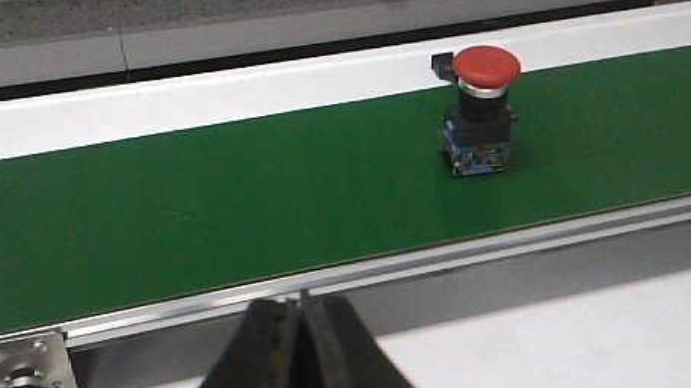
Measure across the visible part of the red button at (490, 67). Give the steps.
True size ≈ 3.7 cm
Opposite edges: (453, 67), (519, 67)
Apparent size = 519 - 453 = 66 px
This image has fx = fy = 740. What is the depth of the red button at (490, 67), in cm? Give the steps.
Depth = focal length × true size / apparent size = 740 × 3.7 / 66 = 41.5 cm
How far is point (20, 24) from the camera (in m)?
0.619
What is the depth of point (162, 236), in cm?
42.9
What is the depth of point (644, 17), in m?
0.744
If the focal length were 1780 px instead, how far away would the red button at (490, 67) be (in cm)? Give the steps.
Depth = focal length × true size / apparent size = 1780 × 3.7 / 66 = 99.8 cm
